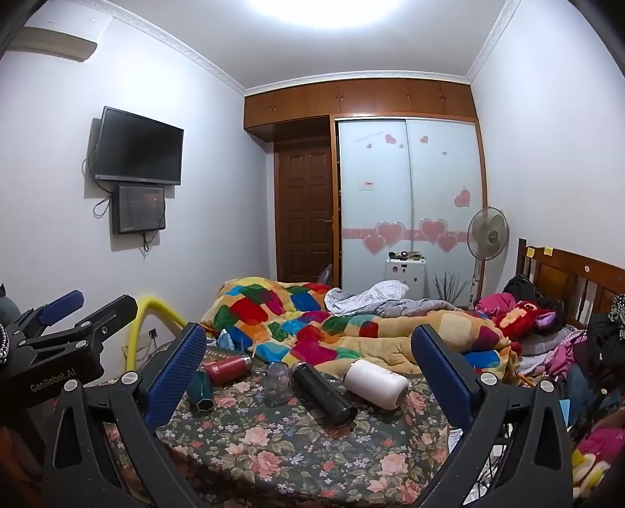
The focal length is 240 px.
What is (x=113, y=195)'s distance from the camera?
1.02 m

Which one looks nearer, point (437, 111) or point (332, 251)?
point (437, 111)

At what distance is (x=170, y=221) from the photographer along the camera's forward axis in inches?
59.87

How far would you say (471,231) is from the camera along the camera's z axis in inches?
60.77

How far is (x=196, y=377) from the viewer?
0.47 metres

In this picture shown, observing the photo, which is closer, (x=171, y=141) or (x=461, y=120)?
(x=171, y=141)

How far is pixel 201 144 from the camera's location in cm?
177.2

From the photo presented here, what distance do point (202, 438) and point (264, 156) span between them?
122.00 inches

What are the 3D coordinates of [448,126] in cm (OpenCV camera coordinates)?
(133.7, -125.6, 189.4)

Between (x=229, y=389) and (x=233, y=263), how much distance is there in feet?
6.44

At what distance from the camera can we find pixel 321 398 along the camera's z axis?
433 mm

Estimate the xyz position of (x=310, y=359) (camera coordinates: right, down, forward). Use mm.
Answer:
(-5, 358, 778)

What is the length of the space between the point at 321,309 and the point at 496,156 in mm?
1962

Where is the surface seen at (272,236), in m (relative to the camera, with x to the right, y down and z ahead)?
(-0.521, -0.228, 3.171)

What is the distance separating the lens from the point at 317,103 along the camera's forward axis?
7.138 feet

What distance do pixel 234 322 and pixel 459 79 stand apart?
114.81 inches

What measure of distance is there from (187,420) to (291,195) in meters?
2.85

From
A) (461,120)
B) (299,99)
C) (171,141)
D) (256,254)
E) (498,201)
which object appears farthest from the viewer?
(256,254)

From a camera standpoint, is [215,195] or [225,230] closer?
[215,195]

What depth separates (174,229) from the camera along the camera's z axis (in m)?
1.56

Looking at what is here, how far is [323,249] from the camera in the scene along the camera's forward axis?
300.6 centimetres

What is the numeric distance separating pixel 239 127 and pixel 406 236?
2069 millimetres

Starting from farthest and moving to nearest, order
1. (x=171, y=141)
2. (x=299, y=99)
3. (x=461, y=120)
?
(x=299, y=99) → (x=461, y=120) → (x=171, y=141)
